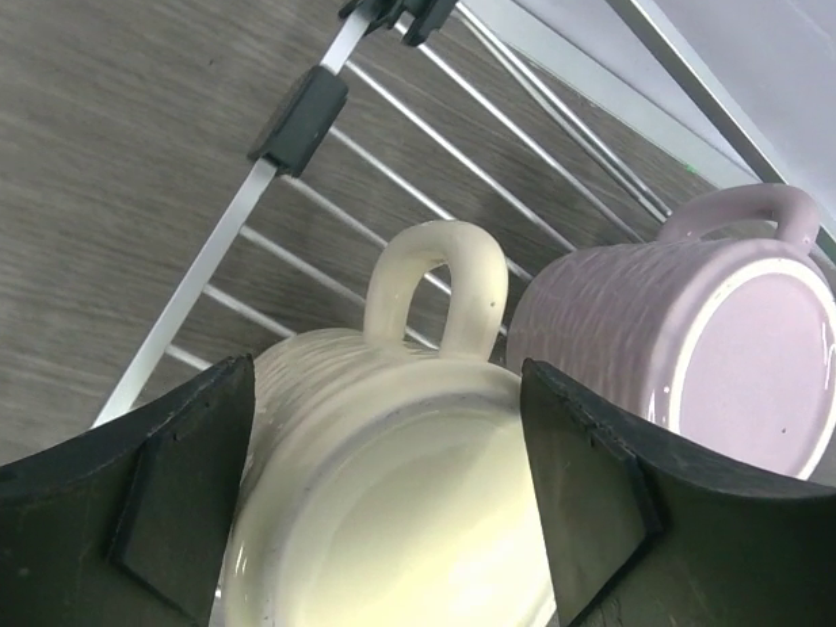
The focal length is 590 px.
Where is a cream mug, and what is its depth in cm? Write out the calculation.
Location: (388, 531)
Edge pixels: (254, 423), (519, 423)
Span in the image = 519 - 254 = 265 px
Physical span ≈ 6.5 cm
Depth = focal length · physical span / span in the image = 590 · 6.5 / 265 = 14.5 cm
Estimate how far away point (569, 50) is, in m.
0.32
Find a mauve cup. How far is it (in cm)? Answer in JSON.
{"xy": [687, 322], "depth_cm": 17.7}
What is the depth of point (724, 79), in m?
0.31
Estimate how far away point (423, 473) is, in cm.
13.4
